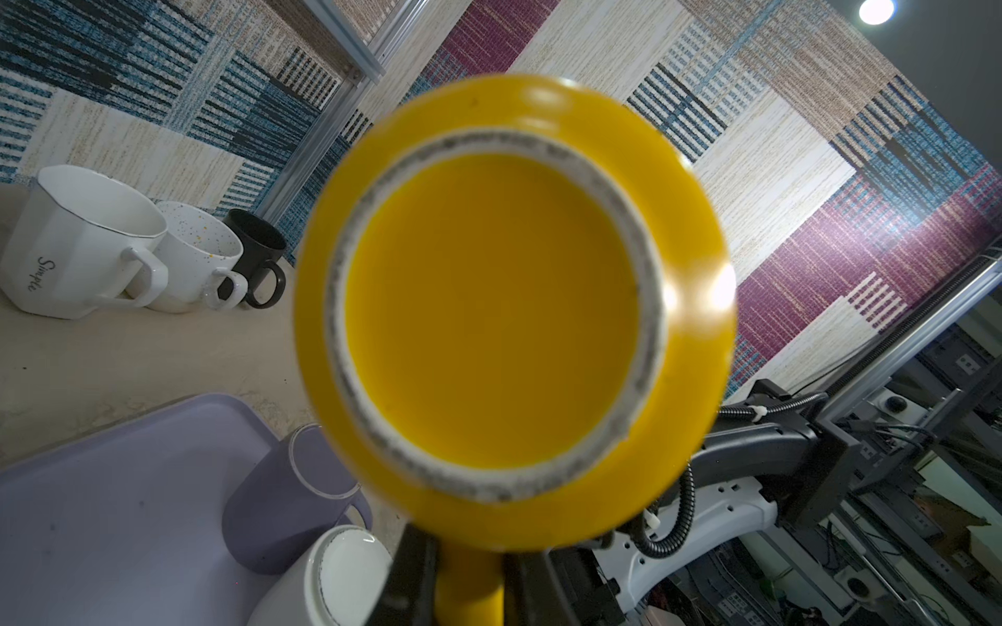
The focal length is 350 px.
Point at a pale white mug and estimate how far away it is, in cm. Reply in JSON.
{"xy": [189, 262], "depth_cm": 38.1}
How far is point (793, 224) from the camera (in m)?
0.61
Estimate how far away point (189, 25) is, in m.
0.45
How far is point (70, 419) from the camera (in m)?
0.28
